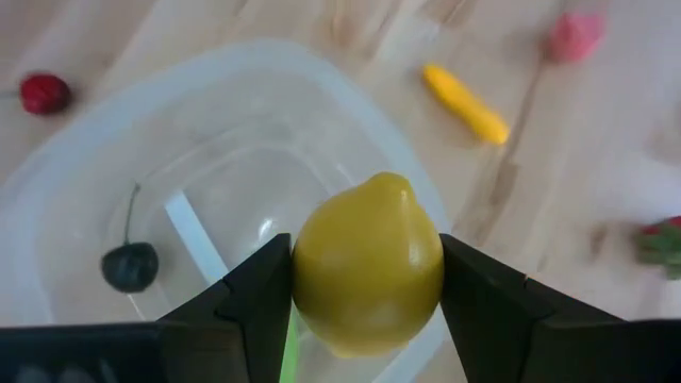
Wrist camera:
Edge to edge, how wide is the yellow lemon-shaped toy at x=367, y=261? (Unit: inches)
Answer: 1.7
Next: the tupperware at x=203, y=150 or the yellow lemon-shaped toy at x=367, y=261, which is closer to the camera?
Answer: yellow lemon-shaped toy
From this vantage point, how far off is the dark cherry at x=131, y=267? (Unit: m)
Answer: 0.169
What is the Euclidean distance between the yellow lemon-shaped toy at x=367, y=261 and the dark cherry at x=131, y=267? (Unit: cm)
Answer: 13.6
